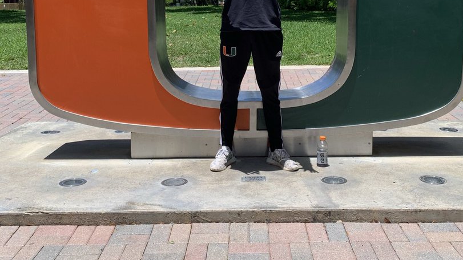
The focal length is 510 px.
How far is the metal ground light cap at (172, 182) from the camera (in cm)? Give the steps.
Opposite edges: (161, 182), (187, 182)
Physical size ≈ 19.8 cm
Size in the image = 187 - 161 = 26 px
Distance from the camera = focal length × physical size / size in the image = 510 × 19.8 / 26 = 388.4 cm
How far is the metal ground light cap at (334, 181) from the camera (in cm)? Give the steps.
Opposite edges: (321, 179), (347, 181)
Physical size ≈ 19.7 cm
Size in the image = √((347 - 321)² + (181 - 179)²) = 26 px
Distance from the camera = focal length × physical size / size in the image = 510 × 19.7 / 26 = 386.4 cm
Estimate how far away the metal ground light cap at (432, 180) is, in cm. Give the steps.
Opposite edges: (419, 178), (446, 181)
Physical size ≈ 20.7 cm
Size in the image = √((446 - 419)² + (181 - 178)²) = 27 px
Distance from the camera = focal length × physical size / size in the image = 510 × 20.7 / 27 = 391.0 cm
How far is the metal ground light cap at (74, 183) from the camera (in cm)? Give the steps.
Opposite edges: (58, 184), (87, 181)
Physical size ≈ 21.6 cm
Size in the image = √((87 - 58)² + (184 - 181)²) = 29 px
Distance from the camera = focal length × physical size / size in the image = 510 × 21.6 / 29 = 379.9 cm
